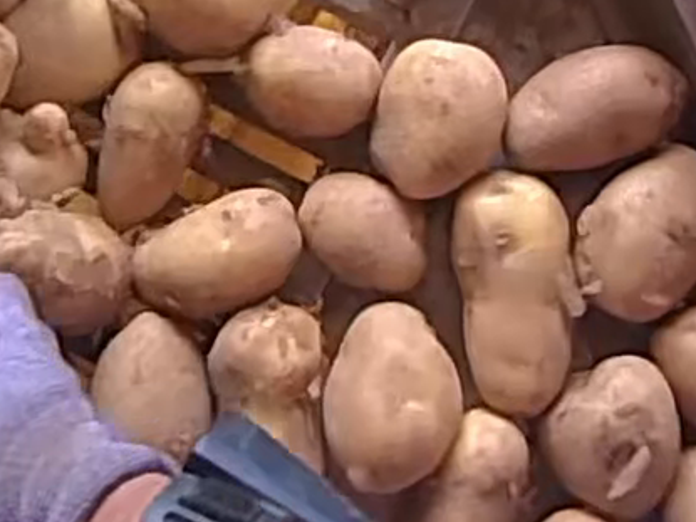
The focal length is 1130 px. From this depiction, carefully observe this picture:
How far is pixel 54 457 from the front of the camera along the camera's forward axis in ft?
1.19

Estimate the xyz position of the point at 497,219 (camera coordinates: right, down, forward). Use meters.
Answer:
(0.062, -0.018, 0.463)

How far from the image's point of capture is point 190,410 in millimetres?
461

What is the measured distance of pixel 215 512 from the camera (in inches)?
13.64

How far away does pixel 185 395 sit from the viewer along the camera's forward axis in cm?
46.2

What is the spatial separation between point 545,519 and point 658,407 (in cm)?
6.8

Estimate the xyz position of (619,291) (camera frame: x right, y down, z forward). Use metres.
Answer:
(0.111, 0.012, 0.457)

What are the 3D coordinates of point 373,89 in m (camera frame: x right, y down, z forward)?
(0.011, -0.073, 0.474)

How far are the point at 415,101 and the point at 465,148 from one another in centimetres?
2.9

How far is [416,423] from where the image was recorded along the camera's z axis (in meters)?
0.44

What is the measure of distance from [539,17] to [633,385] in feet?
0.57

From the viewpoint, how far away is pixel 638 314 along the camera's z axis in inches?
18.27

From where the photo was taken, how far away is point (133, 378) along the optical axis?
0.46 meters

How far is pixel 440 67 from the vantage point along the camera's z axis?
0.46m

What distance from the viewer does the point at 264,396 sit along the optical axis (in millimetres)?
456
